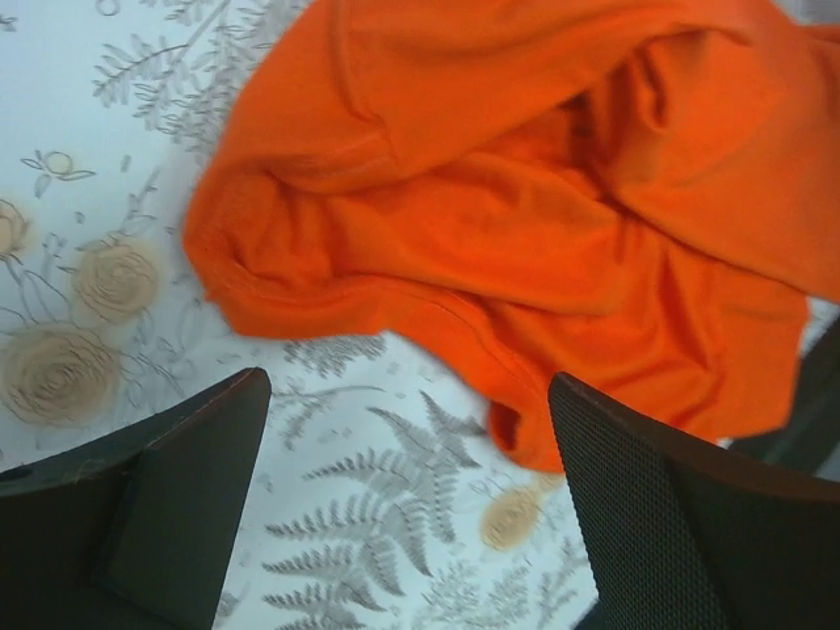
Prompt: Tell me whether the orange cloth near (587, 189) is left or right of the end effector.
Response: right

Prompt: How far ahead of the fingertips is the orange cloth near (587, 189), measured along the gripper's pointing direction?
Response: ~122 millimeters

